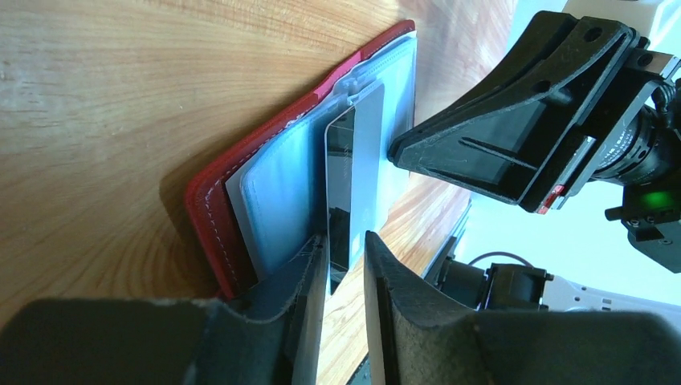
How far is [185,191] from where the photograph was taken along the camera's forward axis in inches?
3.47

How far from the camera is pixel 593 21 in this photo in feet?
0.551

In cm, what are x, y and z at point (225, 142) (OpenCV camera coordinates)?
(-3.4, -1.5, 9.6)

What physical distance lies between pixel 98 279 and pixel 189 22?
0.197 ft

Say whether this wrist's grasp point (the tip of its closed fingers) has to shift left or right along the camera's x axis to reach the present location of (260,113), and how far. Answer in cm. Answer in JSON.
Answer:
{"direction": "left", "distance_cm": 2.5}

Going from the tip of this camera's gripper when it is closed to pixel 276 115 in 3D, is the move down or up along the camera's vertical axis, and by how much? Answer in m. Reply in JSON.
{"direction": "up", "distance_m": 0.043}

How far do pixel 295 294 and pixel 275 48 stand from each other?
0.072 m

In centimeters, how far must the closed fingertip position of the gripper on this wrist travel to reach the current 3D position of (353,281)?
7.9

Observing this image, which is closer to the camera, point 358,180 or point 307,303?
point 307,303

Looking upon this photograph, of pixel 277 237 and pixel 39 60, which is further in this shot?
pixel 277 237

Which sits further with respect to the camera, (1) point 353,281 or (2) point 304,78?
(1) point 353,281

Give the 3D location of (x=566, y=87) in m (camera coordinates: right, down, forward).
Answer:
(0.113, -0.056, 0.176)

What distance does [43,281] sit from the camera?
6.4 centimetres

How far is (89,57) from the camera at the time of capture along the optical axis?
0.062 metres

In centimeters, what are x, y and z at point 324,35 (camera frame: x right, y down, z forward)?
(-0.8, -5.8, 12.5)

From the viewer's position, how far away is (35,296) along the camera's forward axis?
6.4 cm

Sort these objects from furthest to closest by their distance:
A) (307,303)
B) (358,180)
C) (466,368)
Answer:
1. (358,180)
2. (307,303)
3. (466,368)

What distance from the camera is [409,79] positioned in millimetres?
188

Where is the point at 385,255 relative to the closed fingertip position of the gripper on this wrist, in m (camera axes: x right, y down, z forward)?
(0.014, 0.002, -0.038)

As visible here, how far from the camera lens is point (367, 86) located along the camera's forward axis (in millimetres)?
144

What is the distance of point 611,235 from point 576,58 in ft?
2.212

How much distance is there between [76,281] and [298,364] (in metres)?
0.048

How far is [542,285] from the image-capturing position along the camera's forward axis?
44.8cm

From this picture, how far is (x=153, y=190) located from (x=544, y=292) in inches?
19.17

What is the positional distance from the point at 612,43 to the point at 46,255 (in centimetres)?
21.9

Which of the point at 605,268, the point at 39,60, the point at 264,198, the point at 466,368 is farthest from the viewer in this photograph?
the point at 605,268

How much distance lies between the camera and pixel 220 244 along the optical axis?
9.8 centimetres
